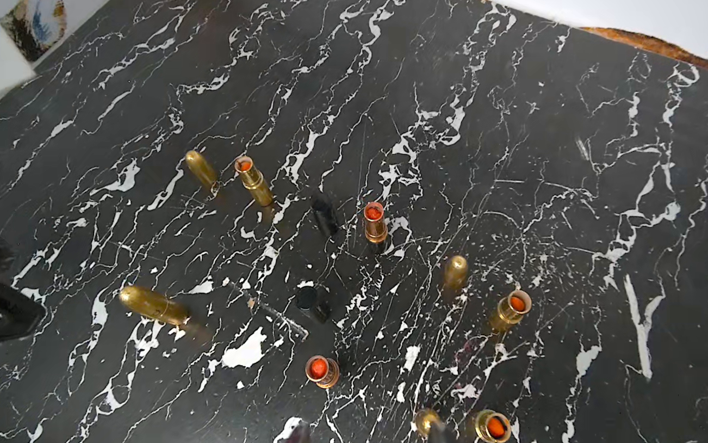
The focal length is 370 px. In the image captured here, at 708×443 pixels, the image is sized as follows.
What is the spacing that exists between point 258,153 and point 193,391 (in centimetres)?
22.6

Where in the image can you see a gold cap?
(427,420)

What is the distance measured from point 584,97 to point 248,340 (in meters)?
0.416

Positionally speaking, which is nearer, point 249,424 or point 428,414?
point 428,414

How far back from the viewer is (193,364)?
322 millimetres

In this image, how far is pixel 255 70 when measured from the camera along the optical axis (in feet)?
1.512

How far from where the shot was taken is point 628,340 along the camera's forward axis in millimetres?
287

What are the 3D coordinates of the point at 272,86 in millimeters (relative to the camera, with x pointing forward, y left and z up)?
(447, 96, 148)

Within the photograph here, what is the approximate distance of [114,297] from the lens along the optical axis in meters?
0.357

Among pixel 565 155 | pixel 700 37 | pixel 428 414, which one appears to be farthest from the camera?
pixel 700 37

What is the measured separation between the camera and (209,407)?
12.01 inches

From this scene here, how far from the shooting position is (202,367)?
12.57 inches

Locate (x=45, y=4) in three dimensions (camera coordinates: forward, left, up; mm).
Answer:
(560, 442, 291)

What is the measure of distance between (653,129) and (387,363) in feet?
1.145

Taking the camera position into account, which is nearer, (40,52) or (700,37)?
(700,37)

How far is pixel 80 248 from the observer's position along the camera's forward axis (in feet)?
1.258

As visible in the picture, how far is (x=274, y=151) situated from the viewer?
40.8 cm

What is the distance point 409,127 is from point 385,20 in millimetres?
161
